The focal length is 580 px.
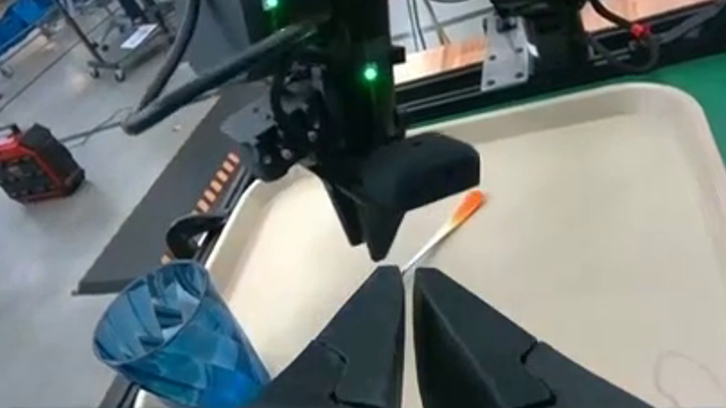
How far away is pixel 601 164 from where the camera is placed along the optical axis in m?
0.494

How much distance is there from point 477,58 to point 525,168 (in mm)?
217

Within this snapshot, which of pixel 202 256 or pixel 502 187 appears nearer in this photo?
pixel 502 187

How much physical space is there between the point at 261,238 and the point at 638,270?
0.362 meters

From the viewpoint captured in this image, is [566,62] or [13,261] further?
[13,261]

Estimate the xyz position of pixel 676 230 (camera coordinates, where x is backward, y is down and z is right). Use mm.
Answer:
(-413, 19, 222)

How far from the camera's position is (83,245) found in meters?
2.891

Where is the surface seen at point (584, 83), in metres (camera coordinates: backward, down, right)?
(-0.595, -0.124, 0.227)

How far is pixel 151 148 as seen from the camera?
342.8cm

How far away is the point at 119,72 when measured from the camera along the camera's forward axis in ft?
16.092

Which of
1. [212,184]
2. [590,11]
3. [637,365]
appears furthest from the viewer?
[212,184]

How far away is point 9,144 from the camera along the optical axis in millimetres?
3215

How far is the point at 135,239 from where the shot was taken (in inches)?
104.90

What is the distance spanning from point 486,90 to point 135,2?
512.0cm

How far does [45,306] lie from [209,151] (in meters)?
1.055

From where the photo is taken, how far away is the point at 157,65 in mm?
4617

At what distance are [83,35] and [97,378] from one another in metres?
3.964

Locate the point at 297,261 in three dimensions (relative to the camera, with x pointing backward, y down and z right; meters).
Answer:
(-0.559, 0.055, -0.063)

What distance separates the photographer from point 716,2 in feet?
1.760

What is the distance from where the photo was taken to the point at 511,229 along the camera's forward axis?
479 millimetres

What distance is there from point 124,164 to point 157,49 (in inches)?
76.75

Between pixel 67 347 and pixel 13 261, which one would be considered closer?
pixel 67 347

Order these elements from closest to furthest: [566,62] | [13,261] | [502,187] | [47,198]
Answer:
[502,187] → [566,62] → [13,261] → [47,198]
